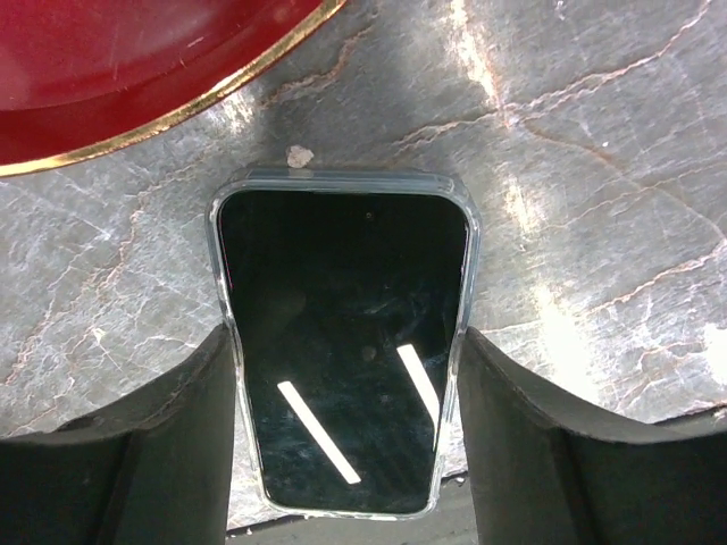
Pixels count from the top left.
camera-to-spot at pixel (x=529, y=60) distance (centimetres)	10.9
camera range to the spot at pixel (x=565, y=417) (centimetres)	7.4
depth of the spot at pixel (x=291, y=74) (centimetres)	11.1
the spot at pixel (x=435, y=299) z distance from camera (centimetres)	13.1
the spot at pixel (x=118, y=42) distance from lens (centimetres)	10.4
